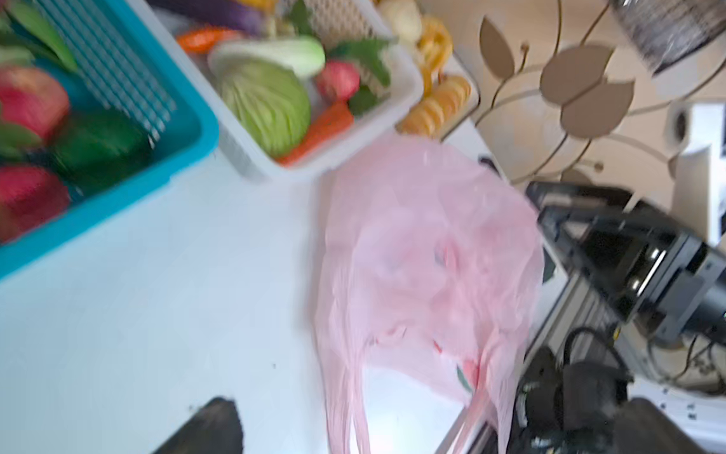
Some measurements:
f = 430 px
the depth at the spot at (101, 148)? Around 37.3 cm
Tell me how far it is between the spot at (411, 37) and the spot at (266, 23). Around 24.4 cm
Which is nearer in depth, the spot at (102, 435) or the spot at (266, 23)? The spot at (102, 435)
